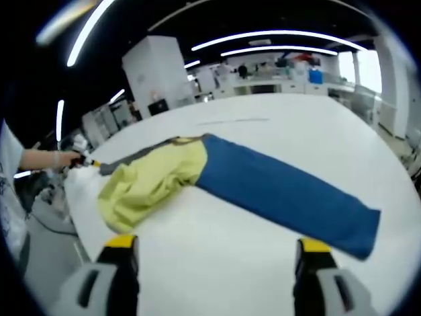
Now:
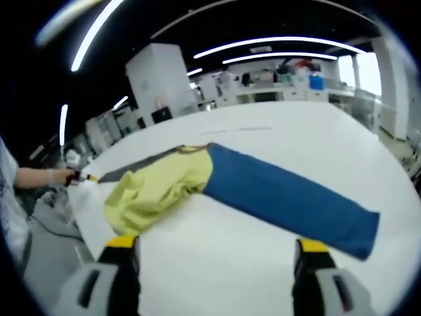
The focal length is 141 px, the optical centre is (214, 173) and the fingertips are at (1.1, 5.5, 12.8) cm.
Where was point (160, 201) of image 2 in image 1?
[152, 194]
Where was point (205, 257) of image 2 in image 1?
[198, 252]
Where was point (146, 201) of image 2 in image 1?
[138, 194]
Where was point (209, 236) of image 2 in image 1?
[202, 231]
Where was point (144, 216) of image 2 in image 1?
[135, 210]
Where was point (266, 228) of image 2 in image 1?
[262, 223]
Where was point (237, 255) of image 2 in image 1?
[232, 251]
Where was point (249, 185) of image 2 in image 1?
[244, 177]
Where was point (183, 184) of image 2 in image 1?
[175, 176]
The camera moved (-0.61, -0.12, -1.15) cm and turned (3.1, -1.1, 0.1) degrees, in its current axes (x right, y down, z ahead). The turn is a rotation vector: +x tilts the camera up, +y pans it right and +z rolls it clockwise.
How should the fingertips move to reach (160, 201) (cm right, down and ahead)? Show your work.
Match in image 1: (152, 194)
Lens distortion: small
With the camera's turn undone = (152, 194) rotated by (-3.1, 1.1, -0.1) degrees = (155, 202)
Shift in x = 155 - 160 = -5 px, too small to triangulate
Depth by eye ≈ 22.7 cm
Right of the camera ≈ -9.3 cm
Down from the camera ≈ 4.9 cm
From the fingertips = (right, down, depth) - fingertips = (-9.3, 4.9, 22.7) - (1.1, 5.5, 12.8) = (-10.4, -0.6, 9.9) cm
Between the fingers? no
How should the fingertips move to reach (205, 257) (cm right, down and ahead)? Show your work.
Match in image 1: (198, 252)
Lens distortion: too large to triangulate
Depth by eye ≈ 15.7 cm
Right of the camera ≈ -1.2 cm
Down from the camera ≈ 10.7 cm
From the fingertips = (right, down, depth) - fingertips = (-1.2, 10.7, 15.7) - (1.1, 5.5, 12.8) = (-2.3, 5.2, 2.9) cm
Between the fingers? no
